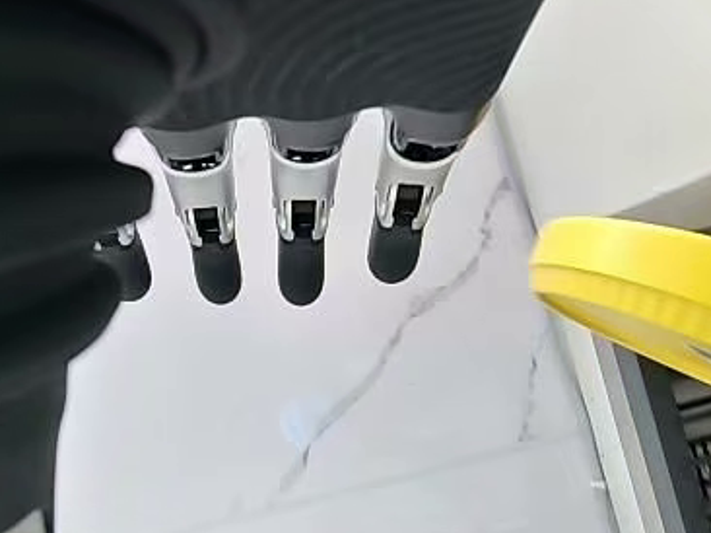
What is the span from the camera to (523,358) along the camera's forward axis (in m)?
0.601

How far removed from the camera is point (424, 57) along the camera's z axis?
89mm

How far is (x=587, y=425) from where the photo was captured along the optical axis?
595 mm

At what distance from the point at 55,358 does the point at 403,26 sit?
0.057 metres

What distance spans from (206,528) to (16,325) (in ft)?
2.100

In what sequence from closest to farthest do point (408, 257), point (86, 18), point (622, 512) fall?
point (86, 18)
point (408, 257)
point (622, 512)

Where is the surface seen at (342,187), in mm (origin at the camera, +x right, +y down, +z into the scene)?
(-14, -74, 618)

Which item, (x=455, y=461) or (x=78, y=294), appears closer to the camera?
(x=78, y=294)

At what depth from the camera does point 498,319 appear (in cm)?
60.4

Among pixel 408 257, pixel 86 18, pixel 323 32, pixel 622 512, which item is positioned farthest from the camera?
pixel 622 512

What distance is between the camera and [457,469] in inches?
23.82

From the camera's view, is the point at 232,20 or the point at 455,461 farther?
the point at 455,461

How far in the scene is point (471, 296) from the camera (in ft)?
1.990

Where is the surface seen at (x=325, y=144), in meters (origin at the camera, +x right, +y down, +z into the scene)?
(-0.007, -0.026, 0.139)

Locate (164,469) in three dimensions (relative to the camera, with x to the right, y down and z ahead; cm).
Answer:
(-20.7, 21.9, 62.6)

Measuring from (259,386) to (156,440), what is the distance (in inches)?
5.19

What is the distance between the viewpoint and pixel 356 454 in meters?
0.613

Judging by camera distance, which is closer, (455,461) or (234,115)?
(234,115)

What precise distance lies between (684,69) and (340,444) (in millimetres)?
417

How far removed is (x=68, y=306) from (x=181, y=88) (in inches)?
1.16

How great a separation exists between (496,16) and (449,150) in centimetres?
5.3

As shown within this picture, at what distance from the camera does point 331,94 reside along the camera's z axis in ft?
0.299

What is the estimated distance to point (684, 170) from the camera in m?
0.403
